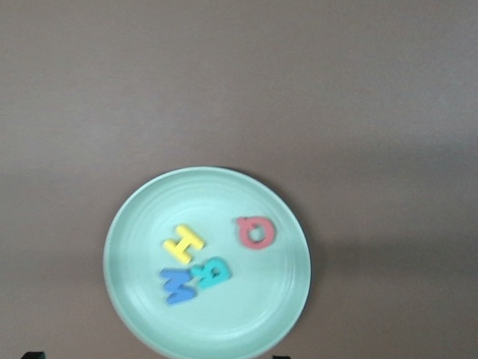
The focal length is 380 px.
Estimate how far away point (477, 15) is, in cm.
30.3
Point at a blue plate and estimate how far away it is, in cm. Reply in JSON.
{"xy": [222, 320], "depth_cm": 39.6}
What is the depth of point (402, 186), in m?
0.341
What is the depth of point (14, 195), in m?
0.417
